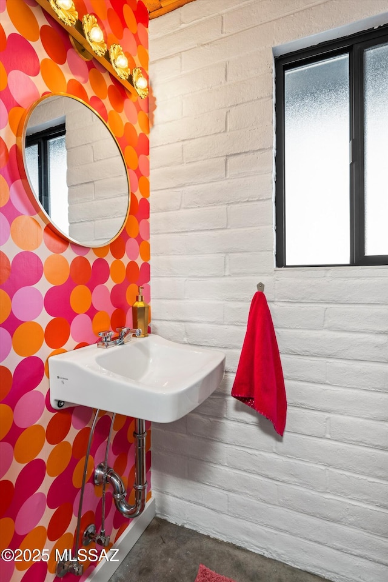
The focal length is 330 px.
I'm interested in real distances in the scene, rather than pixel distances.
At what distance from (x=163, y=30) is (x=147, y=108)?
0.34 m

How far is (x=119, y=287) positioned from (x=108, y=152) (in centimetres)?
53

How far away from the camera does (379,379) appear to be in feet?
3.79

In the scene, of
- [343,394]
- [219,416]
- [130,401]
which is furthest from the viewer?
[219,416]

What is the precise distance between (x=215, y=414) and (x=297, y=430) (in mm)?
347

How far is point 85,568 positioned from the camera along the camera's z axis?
1.13 metres

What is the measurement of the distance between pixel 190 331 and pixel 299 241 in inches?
23.8

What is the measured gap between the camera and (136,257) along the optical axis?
145 cm

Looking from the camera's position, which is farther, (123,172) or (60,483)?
(123,172)

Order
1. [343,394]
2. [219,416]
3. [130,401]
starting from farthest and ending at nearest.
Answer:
[219,416]
[343,394]
[130,401]

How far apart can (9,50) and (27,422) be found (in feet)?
3.37

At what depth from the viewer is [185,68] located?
1.43m

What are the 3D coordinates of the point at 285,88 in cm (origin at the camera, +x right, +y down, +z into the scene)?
(38, -85, 137)

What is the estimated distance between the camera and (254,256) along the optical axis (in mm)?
1323

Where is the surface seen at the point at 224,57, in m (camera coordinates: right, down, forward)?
(0.13, -0.97, 1.36)

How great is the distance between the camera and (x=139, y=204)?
1477mm

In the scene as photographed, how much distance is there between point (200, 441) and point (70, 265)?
952 millimetres

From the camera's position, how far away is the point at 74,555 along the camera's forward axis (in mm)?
1069

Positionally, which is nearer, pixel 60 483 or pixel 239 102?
pixel 60 483

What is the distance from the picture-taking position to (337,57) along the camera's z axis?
128 centimetres

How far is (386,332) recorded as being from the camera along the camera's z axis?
3.74ft

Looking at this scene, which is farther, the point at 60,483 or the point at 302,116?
the point at 302,116

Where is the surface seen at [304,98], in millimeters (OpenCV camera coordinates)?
(452, -790, 1344)
